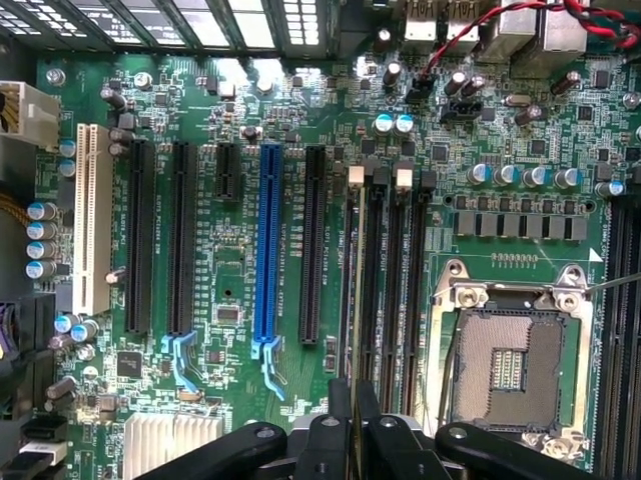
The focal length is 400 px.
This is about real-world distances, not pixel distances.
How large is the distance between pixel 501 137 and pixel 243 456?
0.564 ft

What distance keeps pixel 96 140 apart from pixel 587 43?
0.224 meters

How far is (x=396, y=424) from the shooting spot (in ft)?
0.336

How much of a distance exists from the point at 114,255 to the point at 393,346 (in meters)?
0.140

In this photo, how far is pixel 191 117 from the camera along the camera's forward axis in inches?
7.36

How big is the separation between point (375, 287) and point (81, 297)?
0.133m

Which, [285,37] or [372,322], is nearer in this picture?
[285,37]

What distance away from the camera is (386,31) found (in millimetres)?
172

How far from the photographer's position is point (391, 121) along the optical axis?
0.177 m

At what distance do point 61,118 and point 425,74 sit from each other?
6.69 inches

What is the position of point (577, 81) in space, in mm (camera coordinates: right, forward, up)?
(113, 171, 72)

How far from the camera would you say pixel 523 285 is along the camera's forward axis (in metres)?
0.183

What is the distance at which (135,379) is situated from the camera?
19.2 centimetres

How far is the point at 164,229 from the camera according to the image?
18.9 centimetres

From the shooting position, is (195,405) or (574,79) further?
(195,405)

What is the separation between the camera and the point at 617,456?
187mm

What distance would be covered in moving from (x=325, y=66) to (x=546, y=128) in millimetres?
108

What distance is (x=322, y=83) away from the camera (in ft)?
0.609

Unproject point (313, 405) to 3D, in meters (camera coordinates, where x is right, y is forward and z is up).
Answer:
(-0.003, 0.190, -0.078)

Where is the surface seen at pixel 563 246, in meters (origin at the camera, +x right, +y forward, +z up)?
(0.115, 0.185, -0.001)

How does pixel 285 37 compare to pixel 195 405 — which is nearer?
pixel 285 37
